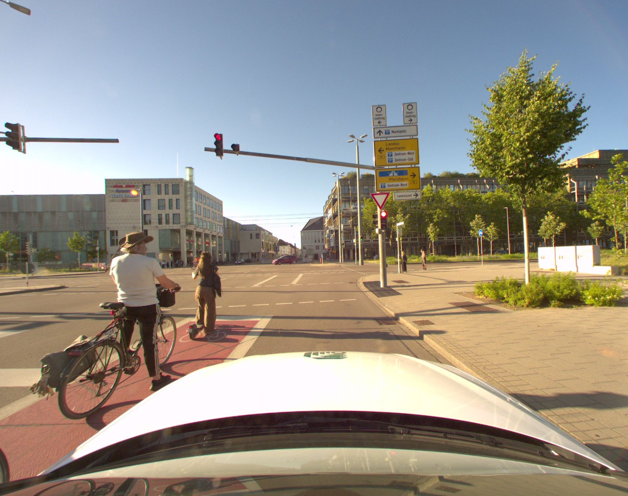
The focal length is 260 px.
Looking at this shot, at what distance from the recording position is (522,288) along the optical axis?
604cm

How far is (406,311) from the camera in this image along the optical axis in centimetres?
641

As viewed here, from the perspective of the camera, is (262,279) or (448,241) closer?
(262,279)

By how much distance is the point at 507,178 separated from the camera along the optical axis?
23.2 feet

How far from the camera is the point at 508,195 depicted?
7429 mm

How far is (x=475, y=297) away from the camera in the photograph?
7.64m

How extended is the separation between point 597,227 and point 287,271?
55989 mm

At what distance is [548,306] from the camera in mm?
5845

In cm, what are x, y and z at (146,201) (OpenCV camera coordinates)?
(-3956, -1083, 6282)

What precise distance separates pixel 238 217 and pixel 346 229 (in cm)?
3629

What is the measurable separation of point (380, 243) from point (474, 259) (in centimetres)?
3614

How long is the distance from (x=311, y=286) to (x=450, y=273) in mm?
9203

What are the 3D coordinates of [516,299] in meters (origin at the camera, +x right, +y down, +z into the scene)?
(4.99, 1.26, 6.21)

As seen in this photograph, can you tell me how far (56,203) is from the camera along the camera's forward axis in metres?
61.6

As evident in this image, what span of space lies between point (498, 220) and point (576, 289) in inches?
2403

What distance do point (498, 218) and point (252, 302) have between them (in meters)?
63.9

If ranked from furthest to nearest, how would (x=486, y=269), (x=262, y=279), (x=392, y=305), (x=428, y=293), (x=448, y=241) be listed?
(x=448, y=241) → (x=486, y=269) → (x=262, y=279) → (x=428, y=293) → (x=392, y=305)

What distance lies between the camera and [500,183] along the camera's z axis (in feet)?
24.5

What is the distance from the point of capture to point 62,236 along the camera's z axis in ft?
201

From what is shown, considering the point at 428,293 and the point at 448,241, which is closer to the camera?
the point at 428,293

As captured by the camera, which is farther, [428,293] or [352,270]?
[352,270]

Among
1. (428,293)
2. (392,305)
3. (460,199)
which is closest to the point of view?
(392,305)

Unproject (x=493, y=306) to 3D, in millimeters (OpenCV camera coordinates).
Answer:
(4383, 1415, 6181)
